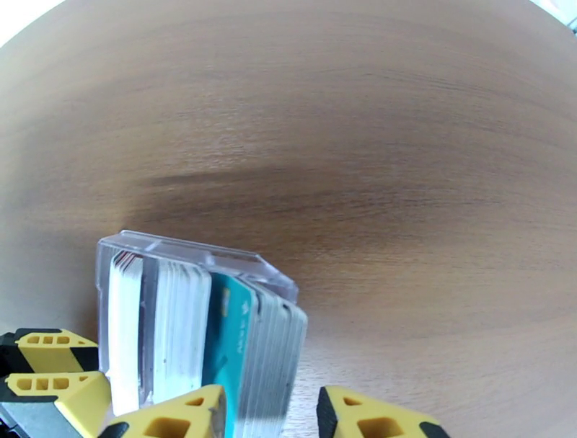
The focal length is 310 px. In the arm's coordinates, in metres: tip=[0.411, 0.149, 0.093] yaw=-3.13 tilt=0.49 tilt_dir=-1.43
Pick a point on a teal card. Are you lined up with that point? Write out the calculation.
Teal card: pixel (223, 339)
Going straight down, the gripper lands at: (292, 377)
Gap right in the image: about -0.024 m
Gap up in the image: about 0.012 m
Image right, in the arm's axes = (cos(yaw), sin(yaw)) = (cos(-3.13), sin(-3.13)) = (-1.000, -0.012)
Image up, in the arm's axes = (-sin(yaw), cos(yaw)) = (0.012, -1.000)
Move = gap right * image right + gap up * image up = -0.024 * (-1.000, -0.012) + 0.012 * (0.012, -1.000) = (0.024, -0.012) m
New position = tip + move = (0.411, 0.149) + (0.024, -0.012) = (0.435, 0.137) m
Distance to move = sqrt(0.024^2 + (-0.012)^2) = 0.027 m
Lined up (within 0.02 m)? 0.027 >= 0.02, so no
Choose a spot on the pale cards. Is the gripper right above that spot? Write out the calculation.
Pale cards: pixel (271, 346)
Going straight down, the gripper lands at: (292, 377)
Gap right in the image: about -0.007 m
Gap up in the image: about 0.013 m
Image right, in the arm's axes = (cos(yaw), sin(yaw)) = (cos(-3.13), sin(-3.13)) = (-1.000, -0.012)
Image up, in the arm's axes = (-sin(yaw), cos(yaw)) = (0.012, -1.000)
Move = gap right * image right + gap up * image up = -0.007 * (-1.000, -0.012) + 0.013 * (0.012, -1.000) = (0.007, -0.013) m
New position = tip + move = (0.411, 0.149) + (0.007, -0.013) = (0.418, 0.136) m
Distance to move = sqrt(0.007^2 + (-0.013)^2) = 0.015 m
Lined up (within 0.02 m)? 0.015 < 0.02, so yes
